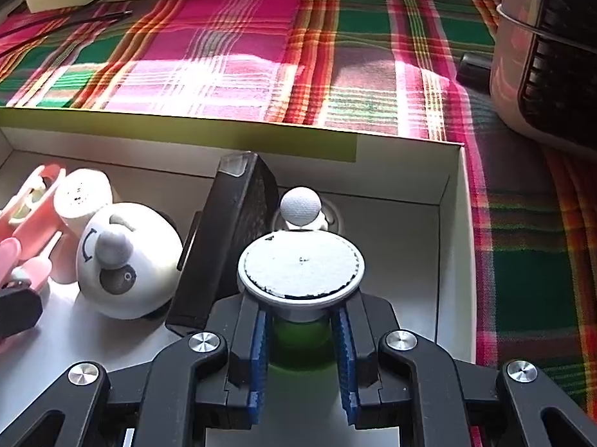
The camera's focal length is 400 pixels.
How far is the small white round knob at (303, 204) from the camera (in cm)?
12.4
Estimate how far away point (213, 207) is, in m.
0.13
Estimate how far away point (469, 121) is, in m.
0.19
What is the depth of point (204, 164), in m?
0.16
